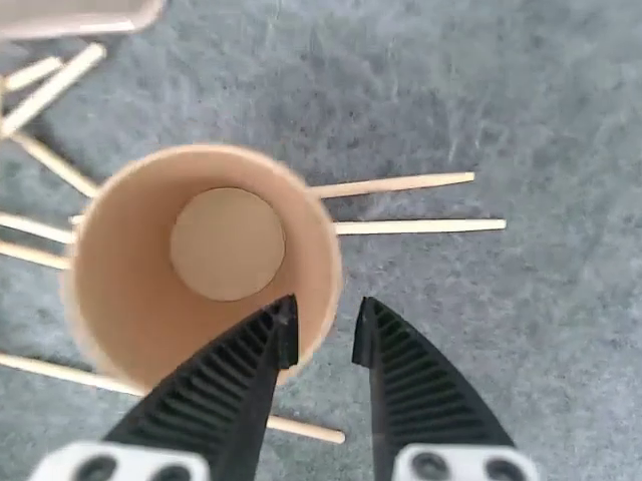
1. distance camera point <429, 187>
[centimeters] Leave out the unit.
21.0
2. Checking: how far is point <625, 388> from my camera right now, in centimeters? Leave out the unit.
23.0
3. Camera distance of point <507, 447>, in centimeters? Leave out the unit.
8.0
